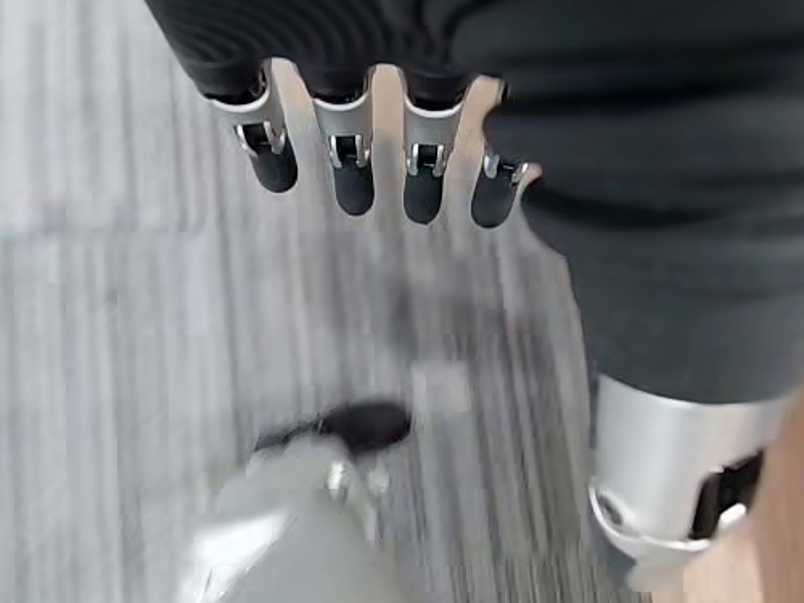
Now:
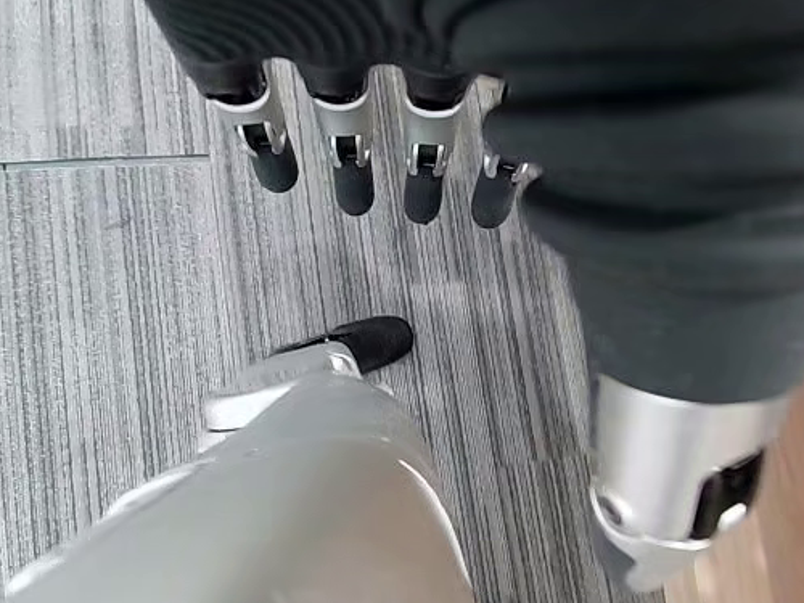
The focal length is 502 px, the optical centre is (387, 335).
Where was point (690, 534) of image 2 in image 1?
on the gripper
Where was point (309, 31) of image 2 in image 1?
on the gripper
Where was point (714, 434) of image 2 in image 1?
on the gripper
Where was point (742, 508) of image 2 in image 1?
on the gripper
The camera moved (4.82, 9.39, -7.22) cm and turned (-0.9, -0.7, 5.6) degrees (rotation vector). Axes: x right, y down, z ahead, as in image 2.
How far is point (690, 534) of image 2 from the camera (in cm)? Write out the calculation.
Match in image 1: it moves with the camera, so can't triangulate
Estimated depth ≈ 8.2 cm
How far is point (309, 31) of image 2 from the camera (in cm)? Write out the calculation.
Match in image 1: it moves with the camera, so can't triangulate
Estimated depth ≈ 7.4 cm
